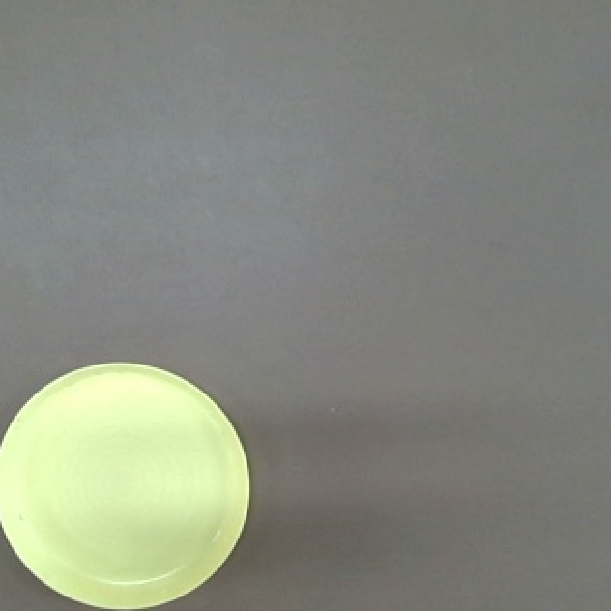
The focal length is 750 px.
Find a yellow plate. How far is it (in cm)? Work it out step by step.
Location: (120, 468)
Edges: (121, 364), (121, 608)
Size in the image = 608 - 364 = 244 px
Actual size ≈ 18.4 cm
Depth = focal length * actual size / size in the image = 750 * 18.4 / 244 = 56.6 cm
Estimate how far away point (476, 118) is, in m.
0.526
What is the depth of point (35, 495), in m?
0.556
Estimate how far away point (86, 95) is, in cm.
52.1
